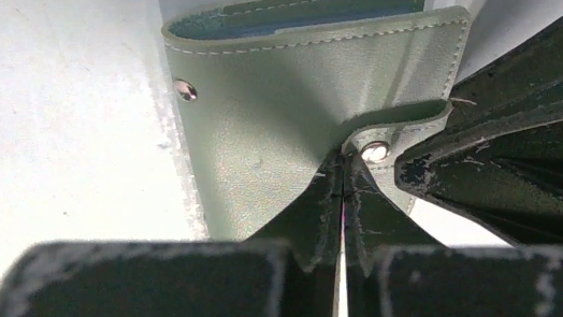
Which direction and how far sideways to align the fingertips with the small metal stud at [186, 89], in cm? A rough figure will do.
Left: 4 cm.
